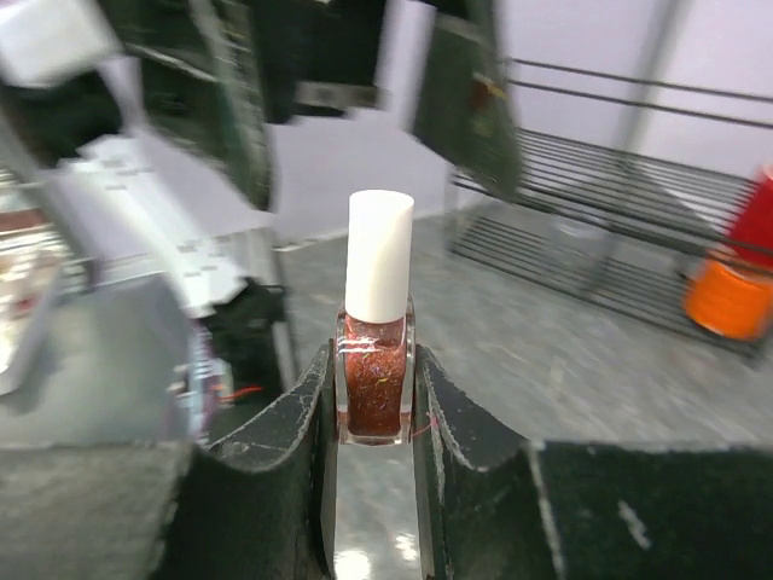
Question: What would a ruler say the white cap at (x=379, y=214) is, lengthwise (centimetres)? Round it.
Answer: Around 3 cm.

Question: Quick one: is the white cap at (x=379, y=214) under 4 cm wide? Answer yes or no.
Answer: Yes.

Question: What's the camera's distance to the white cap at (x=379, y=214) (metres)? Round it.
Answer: Around 0.11 m.

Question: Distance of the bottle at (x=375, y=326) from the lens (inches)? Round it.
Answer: Around 5 in.

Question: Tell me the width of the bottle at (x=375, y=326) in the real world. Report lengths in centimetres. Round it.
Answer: Around 2 cm.

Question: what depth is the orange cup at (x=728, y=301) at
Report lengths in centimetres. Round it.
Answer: Around 57 cm.

